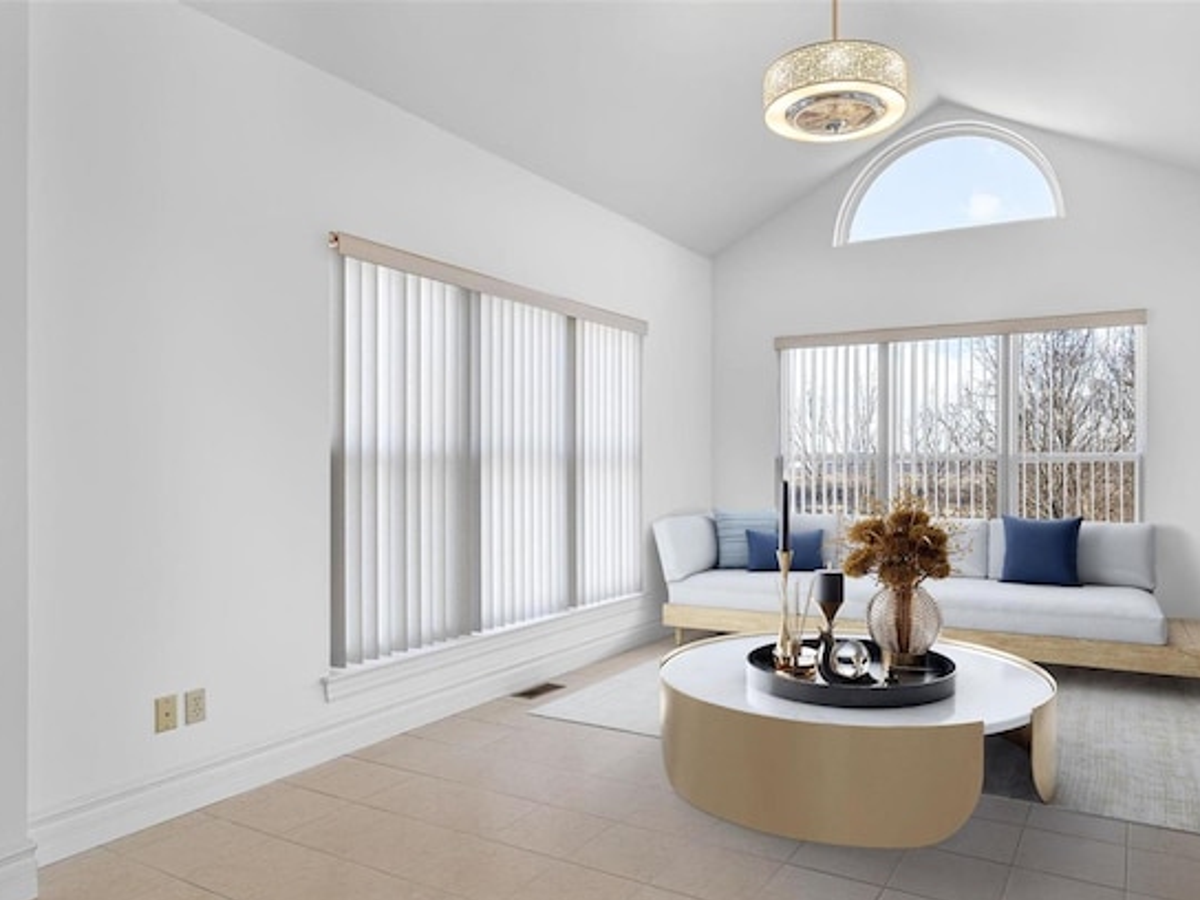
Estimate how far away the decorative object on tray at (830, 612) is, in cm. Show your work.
Endpoints: (818, 572), (850, 682)
Real span ≈ 38.2 cm
Apparent span = √((850 - 818)² + (682 - 572)²) = 115 px
Focal length ≈ 830 px
Depth = focal length · real span / apparent span = 830 · 38.2 / 115 = 275.7 cm
